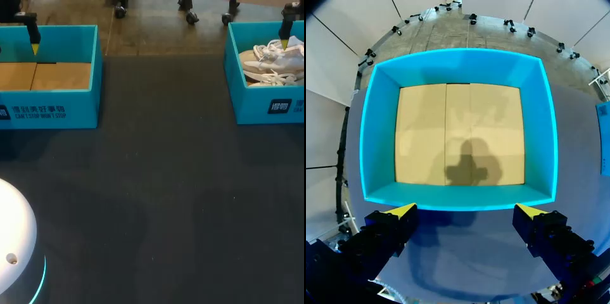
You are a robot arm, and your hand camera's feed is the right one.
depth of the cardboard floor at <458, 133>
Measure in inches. About 13.4 in from the camera.
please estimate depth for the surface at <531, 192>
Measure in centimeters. Its depth is about 24.8 cm.
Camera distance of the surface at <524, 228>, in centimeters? Looks like 7.5 cm.
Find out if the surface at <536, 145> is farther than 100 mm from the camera Yes
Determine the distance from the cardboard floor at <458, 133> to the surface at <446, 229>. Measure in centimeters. Somewhere around 27.3 cm.
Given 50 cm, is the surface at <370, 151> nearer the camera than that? Yes
